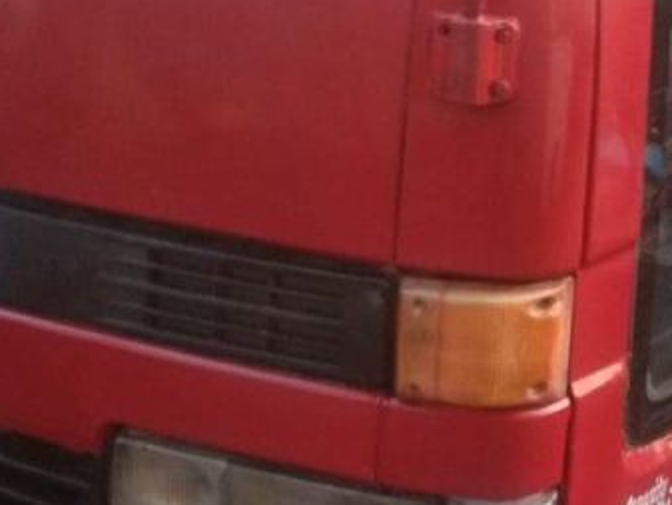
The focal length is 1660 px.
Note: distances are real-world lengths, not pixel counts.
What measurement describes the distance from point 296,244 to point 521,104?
294mm

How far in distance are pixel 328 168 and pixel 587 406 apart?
396mm

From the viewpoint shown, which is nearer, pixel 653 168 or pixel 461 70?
pixel 461 70

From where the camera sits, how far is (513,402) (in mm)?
1757

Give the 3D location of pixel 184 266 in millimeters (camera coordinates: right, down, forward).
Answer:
(-170, 16, 1864)

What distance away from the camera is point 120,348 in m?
1.91

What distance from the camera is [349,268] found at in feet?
5.81

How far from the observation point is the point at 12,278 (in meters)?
1.99

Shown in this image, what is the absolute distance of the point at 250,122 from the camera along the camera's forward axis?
70.3 inches

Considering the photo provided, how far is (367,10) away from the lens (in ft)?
5.58

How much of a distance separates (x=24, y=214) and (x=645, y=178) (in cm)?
72

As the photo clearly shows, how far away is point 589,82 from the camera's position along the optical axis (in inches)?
67.5

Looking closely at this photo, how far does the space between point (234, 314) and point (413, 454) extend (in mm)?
257

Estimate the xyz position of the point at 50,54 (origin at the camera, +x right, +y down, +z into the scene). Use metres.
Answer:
(-0.32, -0.22, 1.89)

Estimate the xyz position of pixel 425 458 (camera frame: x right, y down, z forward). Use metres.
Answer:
(0.10, 0.22, 1.77)

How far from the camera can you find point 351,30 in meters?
1.71

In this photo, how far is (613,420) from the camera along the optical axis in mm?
1893

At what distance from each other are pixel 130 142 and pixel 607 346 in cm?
58

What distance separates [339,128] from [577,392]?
15.5 inches
